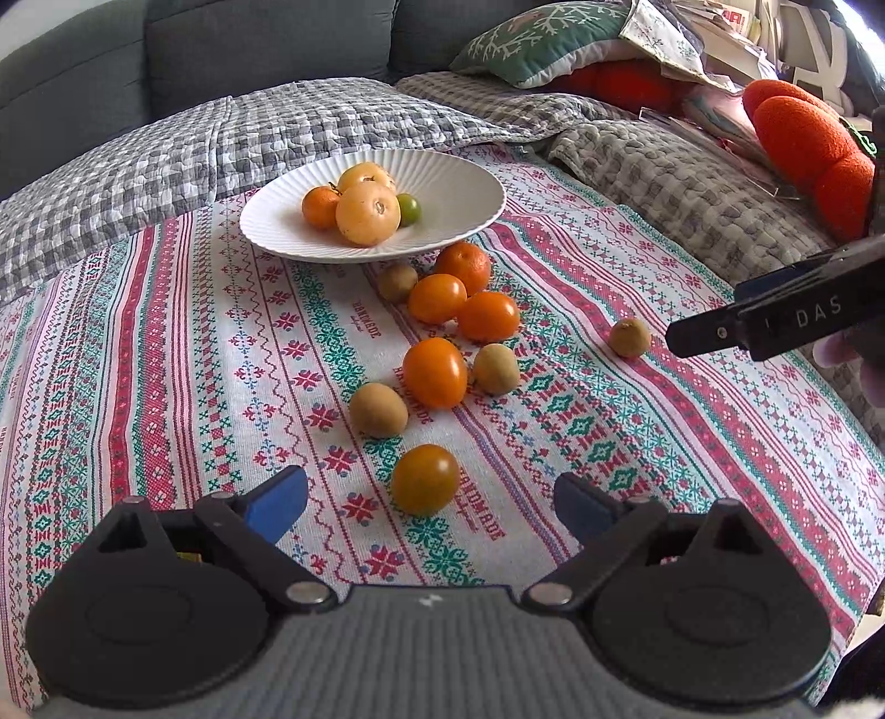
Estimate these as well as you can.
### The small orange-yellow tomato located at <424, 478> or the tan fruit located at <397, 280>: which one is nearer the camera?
Should be the small orange-yellow tomato.

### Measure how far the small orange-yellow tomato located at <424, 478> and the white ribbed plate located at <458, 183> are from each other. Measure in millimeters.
Just about 278 millimeters.

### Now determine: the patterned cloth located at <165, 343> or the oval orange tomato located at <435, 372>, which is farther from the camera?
I'd go with the patterned cloth.

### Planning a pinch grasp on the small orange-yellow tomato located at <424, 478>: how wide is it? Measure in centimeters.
Maybe 2.9 centimeters.

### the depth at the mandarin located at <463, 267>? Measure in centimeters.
About 26.2 centimeters from the camera.

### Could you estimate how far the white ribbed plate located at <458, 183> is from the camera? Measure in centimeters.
It's 33.9 centimeters away.

